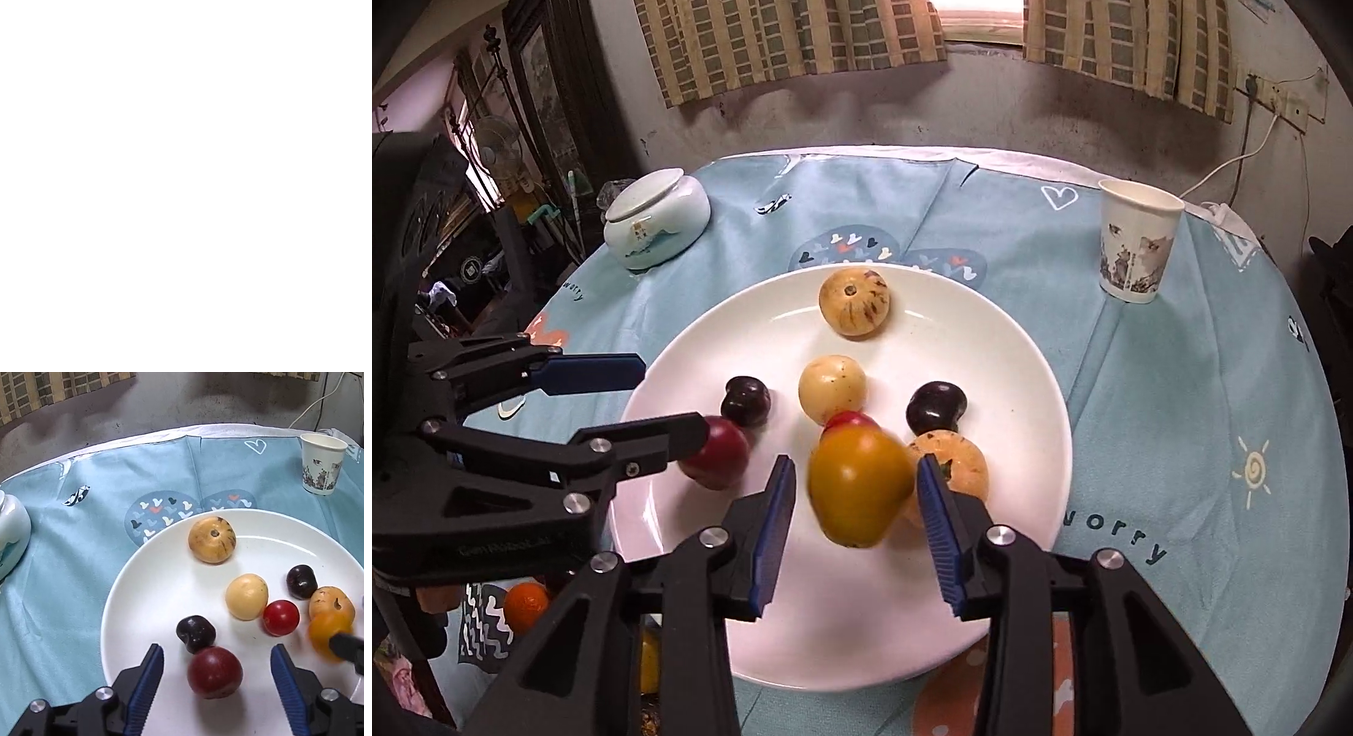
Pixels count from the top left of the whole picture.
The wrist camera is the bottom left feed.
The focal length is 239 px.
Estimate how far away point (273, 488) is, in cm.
31.2
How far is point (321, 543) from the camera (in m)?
0.23
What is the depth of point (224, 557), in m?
0.23
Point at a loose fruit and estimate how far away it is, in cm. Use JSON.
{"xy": [215, 676], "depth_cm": 14.9}
